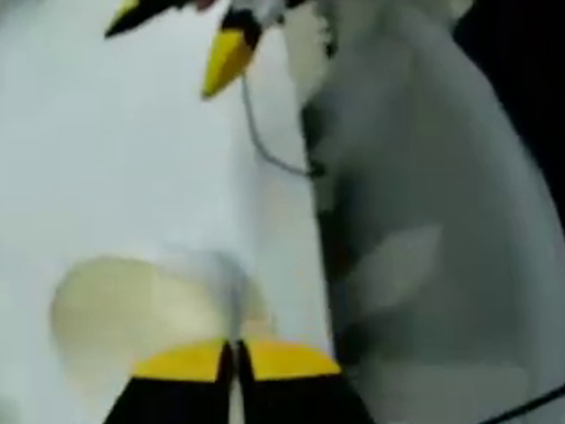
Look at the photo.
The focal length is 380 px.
### depth of the surface at column 47, row 174
38.2 cm

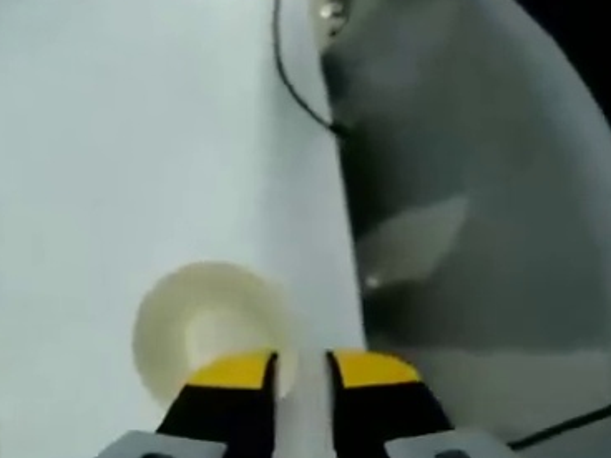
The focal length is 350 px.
### depth of the surface at column 90, row 150
25.4 cm

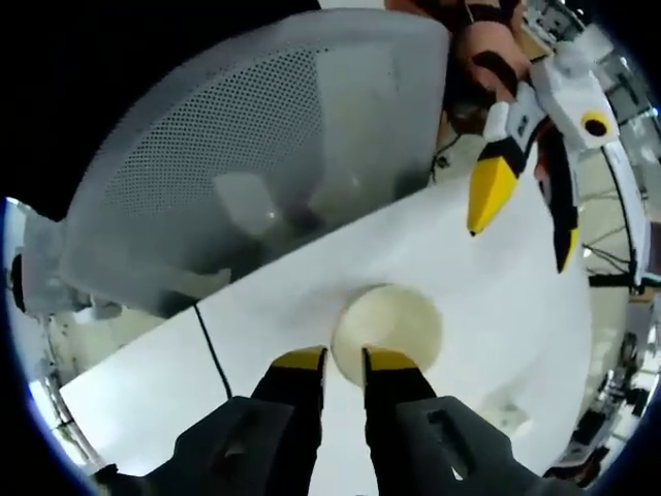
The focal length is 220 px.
### depth of the surface at column 401, row 113
17.8 cm

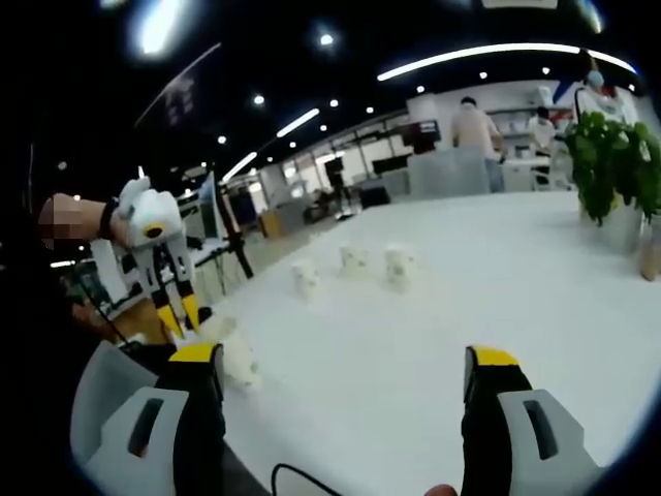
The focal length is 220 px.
### depth of the surface at column 243, row 319
45.2 cm

